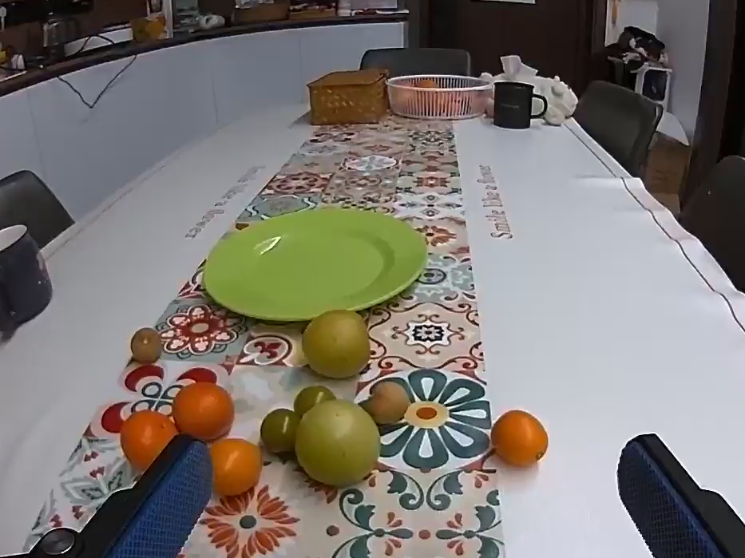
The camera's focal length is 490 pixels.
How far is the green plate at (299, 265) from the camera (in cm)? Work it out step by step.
Actual size ≈ 22.1 cm
Opposite edges: (203, 284), (425, 243)
Size in the image = √((425 - 203)² + (284 - 243)²) = 226 px
Distance = focal length × actual size / size in the image = 490 × 22.1 / 226 = 47.9 cm
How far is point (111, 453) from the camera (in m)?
0.279
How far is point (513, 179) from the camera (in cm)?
73.1
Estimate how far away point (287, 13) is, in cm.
196.8
